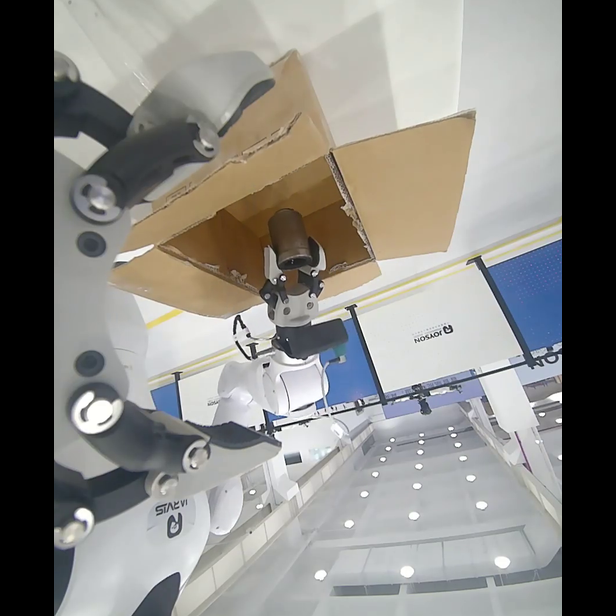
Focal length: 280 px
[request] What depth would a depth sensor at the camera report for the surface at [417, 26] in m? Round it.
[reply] 0.3
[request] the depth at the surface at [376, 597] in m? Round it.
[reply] 4.1
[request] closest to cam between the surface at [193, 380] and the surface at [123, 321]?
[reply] surface at [123, 321]
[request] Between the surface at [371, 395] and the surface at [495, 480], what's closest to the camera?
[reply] surface at [371, 395]
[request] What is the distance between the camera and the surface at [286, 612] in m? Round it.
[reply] 4.2
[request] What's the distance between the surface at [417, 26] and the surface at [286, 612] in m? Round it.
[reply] 6.6
